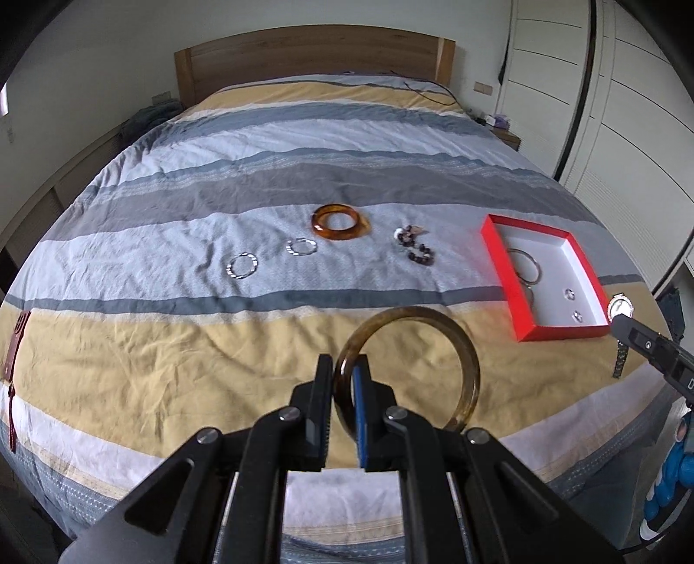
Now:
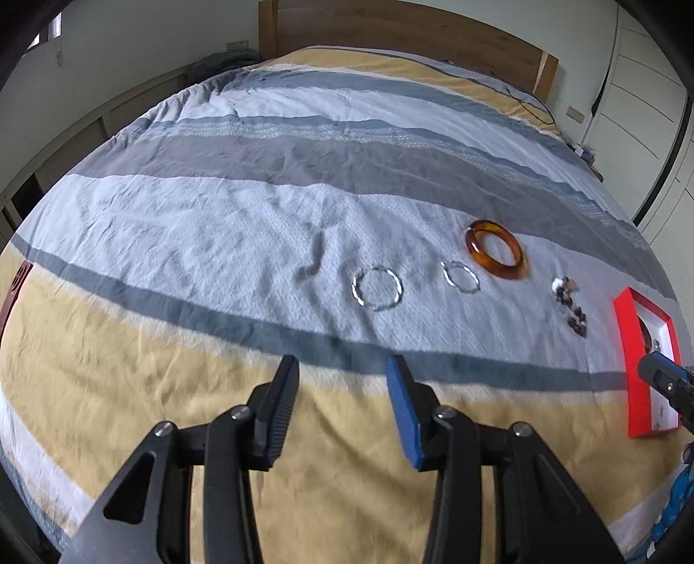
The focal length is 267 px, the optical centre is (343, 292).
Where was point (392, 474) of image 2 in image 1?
[248, 365]
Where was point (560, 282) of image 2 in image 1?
[400, 230]
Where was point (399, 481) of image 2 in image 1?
[252, 369]
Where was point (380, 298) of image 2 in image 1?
[243, 271]
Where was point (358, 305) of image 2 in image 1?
[230, 277]
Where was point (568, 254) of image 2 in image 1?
[420, 208]
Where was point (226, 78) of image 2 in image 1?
[154, 135]
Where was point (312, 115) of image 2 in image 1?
[217, 160]
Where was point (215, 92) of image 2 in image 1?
[145, 151]
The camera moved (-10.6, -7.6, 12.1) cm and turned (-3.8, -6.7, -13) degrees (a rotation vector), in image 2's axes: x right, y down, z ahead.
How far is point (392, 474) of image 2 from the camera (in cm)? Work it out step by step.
In image 1: (248, 365)
Lens distortion: too large to triangulate
Estimated depth ≈ 13.3 cm
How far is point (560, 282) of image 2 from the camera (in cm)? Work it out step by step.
In image 1: (400, 230)
Lens distortion: too large to triangulate
Estimated depth ≈ 23.2 cm
